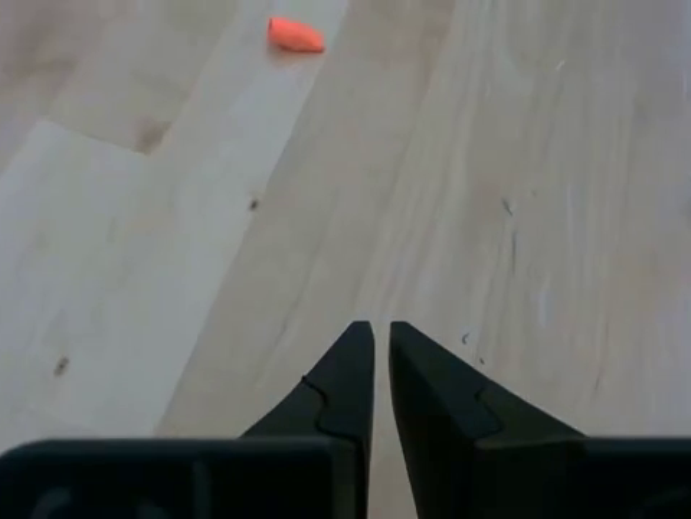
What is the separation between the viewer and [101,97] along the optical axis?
0.610 feet

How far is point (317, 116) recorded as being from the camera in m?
0.194

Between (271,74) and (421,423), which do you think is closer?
(421,423)

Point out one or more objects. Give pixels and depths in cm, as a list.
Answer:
- pink-red eraser (294, 33): 20.1 cm

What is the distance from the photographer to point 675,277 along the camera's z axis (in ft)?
0.612

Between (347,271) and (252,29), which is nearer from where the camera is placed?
(347,271)

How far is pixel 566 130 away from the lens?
20.7 centimetres

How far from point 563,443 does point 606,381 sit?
6.01 inches

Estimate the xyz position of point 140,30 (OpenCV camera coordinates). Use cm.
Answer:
(-8.9, -9.9, 20.0)

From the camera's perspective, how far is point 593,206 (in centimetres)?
19.4

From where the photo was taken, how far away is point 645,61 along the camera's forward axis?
0.227m

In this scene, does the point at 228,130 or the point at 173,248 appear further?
the point at 228,130

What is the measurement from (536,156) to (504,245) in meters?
0.046

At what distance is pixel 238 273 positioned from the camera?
0.546 ft

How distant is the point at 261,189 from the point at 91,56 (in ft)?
0.310

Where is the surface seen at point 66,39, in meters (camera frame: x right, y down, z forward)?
(-0.118, -0.093, 0.194)

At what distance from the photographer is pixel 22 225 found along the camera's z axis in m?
0.164
